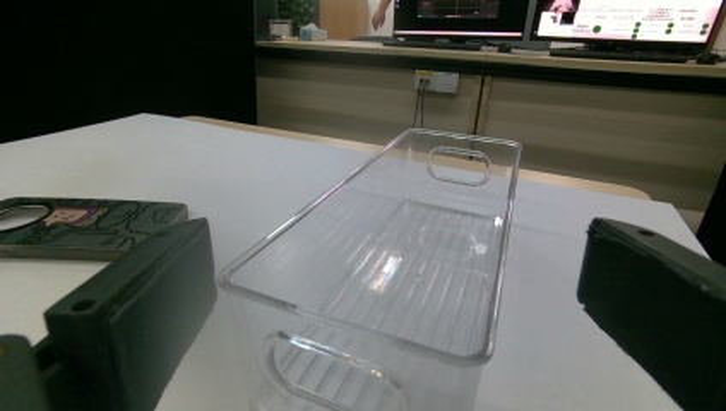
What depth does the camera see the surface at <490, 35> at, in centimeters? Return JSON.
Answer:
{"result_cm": 166.7}
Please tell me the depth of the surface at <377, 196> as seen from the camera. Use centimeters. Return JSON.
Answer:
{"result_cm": 28.4}
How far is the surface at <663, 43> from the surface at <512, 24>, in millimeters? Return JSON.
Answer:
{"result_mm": 559}
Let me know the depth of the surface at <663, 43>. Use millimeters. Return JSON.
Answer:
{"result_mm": 1413}
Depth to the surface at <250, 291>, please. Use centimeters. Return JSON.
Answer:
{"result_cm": 13.2}
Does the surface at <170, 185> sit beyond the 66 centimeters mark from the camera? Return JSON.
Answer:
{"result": false}
